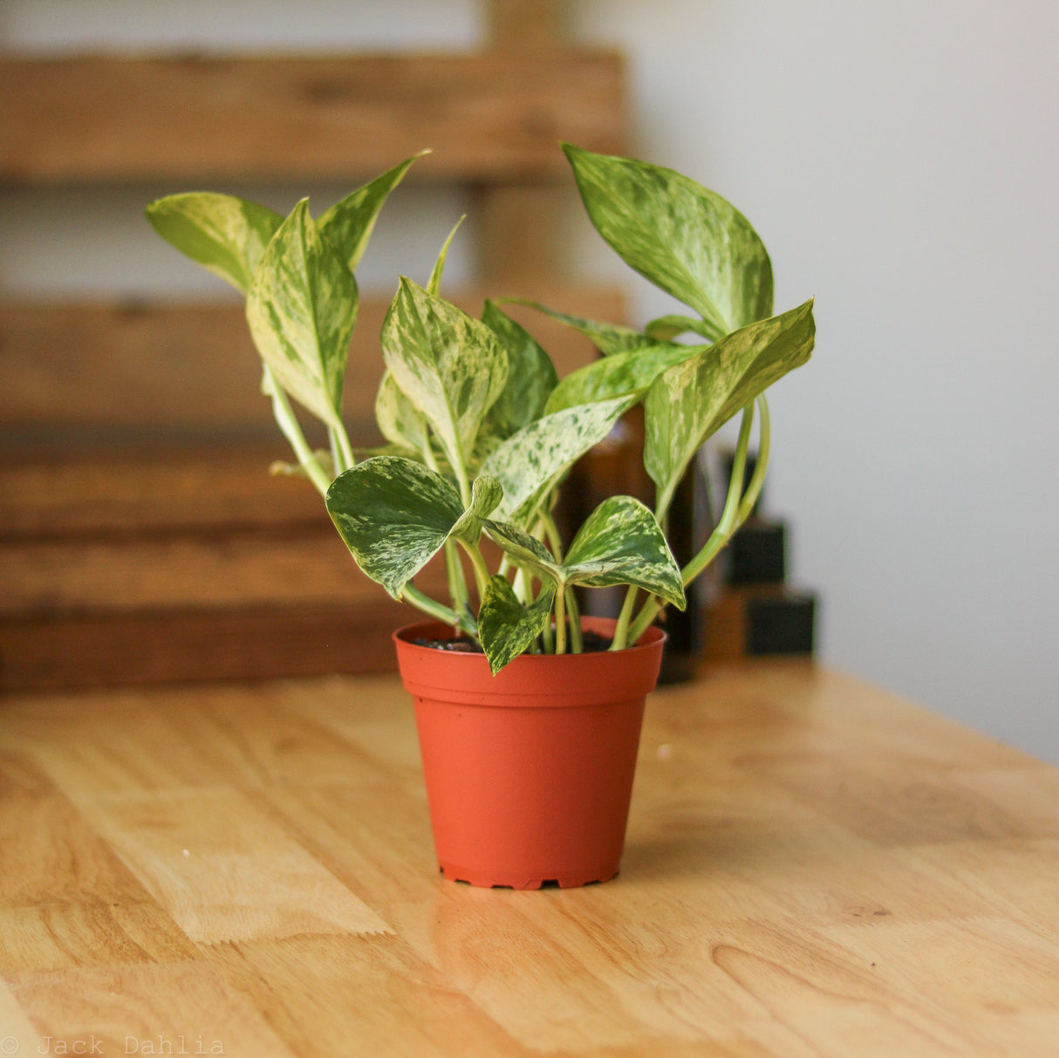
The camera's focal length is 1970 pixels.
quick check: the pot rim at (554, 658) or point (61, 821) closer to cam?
the pot rim at (554, 658)
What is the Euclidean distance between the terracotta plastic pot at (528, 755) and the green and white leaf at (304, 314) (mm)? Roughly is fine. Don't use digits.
one hundred eighty-three millimetres
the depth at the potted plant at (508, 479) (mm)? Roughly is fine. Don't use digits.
seven hundred eight millimetres
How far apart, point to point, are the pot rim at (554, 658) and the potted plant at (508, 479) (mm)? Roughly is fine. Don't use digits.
sixty-eight millimetres
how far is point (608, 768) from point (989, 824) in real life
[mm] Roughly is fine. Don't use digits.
one hundred eighty-seven millimetres
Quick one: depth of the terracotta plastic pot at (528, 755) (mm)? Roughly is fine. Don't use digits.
seven hundred thirty millimetres
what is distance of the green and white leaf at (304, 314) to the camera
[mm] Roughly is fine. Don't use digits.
seven hundred twenty-one millimetres
